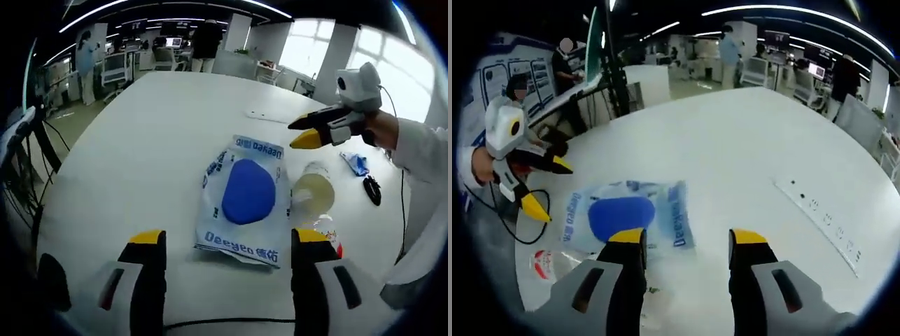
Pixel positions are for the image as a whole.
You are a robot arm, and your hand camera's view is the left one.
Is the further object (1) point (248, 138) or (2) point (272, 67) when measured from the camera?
(2) point (272, 67)

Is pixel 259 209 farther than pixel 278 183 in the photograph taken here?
No

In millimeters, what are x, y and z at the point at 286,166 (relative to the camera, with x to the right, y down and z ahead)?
(104, 0, 256)

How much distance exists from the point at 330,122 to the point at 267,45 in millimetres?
5865

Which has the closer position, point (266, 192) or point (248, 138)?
point (266, 192)

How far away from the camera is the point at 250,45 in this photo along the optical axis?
4.565m

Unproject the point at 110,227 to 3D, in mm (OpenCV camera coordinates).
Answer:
(-146, 76, 127)

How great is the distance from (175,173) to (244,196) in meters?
0.106

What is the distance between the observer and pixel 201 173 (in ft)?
0.732

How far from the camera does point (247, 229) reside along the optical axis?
0.565ft

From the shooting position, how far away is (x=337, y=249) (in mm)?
111

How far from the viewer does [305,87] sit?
2.438 meters

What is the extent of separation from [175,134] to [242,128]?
0.157m

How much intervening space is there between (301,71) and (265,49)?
2.277m

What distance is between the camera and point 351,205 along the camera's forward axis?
0.791 feet

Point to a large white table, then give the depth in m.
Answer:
(160, 134), 0.271 m

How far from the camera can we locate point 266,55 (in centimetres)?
410.7

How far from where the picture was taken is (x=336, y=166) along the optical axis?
339 millimetres
